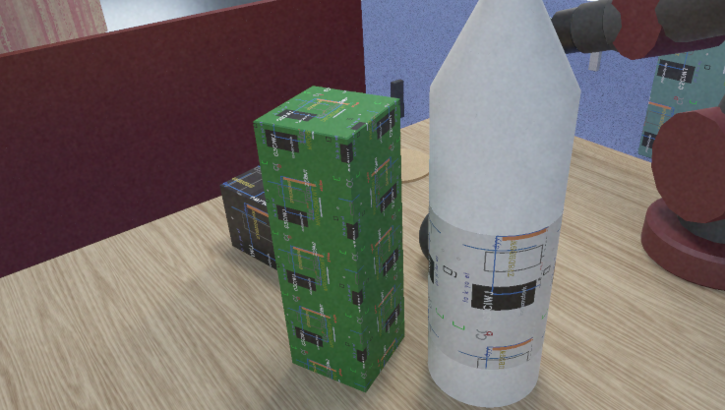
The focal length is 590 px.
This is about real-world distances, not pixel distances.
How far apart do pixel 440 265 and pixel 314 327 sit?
0.377 ft

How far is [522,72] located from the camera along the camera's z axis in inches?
12.42

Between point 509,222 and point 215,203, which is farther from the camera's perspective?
point 215,203

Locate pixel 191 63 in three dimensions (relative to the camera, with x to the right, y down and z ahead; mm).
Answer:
(-283, -234, 972)

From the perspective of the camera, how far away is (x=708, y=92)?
2.407 m

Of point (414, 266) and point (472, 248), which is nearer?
point (472, 248)

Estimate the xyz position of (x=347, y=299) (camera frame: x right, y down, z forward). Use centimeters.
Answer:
(-1.0, 6.6, 41.0)

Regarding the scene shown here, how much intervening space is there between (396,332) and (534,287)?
14.1cm

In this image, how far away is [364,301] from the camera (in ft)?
1.355

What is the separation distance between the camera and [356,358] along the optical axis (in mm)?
438

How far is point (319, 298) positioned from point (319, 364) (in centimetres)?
7.2

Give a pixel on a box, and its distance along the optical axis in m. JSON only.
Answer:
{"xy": [336, 228], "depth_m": 0.382}

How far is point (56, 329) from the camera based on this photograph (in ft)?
1.759

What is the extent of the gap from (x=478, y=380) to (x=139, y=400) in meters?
0.265

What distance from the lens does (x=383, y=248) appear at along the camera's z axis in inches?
16.61

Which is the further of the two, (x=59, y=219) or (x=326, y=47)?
(x=326, y=47)

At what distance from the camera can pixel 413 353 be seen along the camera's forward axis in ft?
1.599

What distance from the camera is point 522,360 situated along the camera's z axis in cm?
41.7
